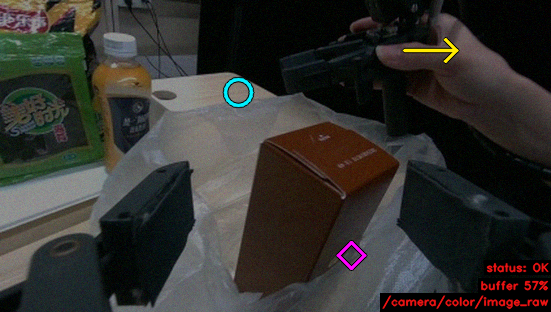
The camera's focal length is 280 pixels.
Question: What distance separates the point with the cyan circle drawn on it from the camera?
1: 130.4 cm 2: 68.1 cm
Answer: 2

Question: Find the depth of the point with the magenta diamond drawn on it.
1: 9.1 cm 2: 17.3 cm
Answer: 2

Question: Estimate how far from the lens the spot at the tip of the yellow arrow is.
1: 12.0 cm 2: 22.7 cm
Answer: 2

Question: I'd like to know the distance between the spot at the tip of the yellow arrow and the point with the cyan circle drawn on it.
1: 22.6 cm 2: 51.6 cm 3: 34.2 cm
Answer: 2

